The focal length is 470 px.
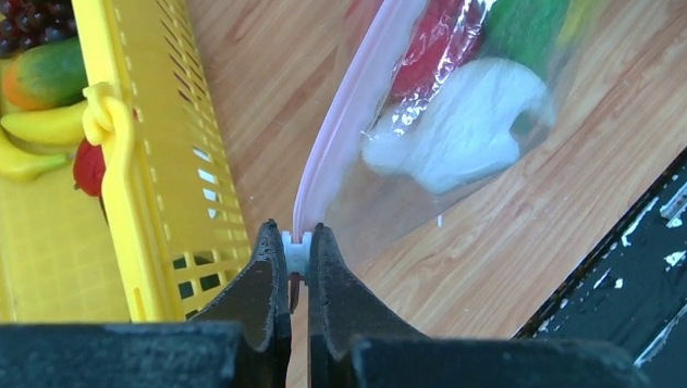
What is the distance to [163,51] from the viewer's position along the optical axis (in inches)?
12.37

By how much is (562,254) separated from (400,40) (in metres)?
0.308

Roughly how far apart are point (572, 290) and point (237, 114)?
1.047ft

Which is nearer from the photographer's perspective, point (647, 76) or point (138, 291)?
point (138, 291)

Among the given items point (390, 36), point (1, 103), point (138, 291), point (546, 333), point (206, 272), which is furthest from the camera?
point (1, 103)

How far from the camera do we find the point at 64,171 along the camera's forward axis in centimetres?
44.1

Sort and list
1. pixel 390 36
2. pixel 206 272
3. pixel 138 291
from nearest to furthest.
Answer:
1. pixel 390 36
2. pixel 138 291
3. pixel 206 272

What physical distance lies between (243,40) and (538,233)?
1.028 ft

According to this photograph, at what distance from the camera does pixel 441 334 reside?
38.8 cm

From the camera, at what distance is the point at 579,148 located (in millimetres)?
392

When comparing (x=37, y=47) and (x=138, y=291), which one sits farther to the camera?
(x=37, y=47)

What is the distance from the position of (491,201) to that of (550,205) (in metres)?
0.045

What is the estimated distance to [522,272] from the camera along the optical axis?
38.6cm

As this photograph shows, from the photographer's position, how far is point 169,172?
0.841ft

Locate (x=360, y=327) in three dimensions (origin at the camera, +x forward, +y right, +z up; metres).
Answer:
(0.076, 0.003, -0.021)

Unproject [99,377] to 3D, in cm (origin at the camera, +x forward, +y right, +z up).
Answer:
(3.1, -1.7, -1.3)

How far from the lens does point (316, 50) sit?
43.2 centimetres

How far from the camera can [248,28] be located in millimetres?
443

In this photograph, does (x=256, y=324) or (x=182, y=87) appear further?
(x=182, y=87)

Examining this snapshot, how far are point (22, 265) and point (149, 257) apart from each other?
13.85 inches

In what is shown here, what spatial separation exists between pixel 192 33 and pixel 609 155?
0.379 m

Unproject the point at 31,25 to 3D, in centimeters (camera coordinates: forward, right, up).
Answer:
(41.9, -29.9, 16.2)

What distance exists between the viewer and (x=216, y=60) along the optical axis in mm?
444
